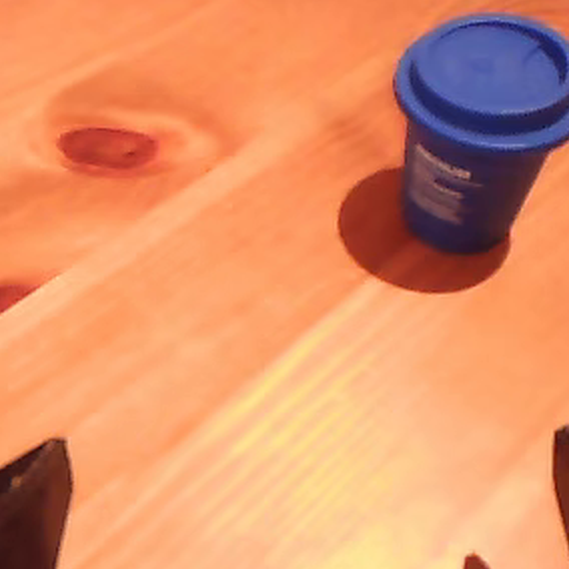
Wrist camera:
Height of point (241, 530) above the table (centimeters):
0.0
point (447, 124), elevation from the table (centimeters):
3.6
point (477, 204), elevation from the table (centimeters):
1.7
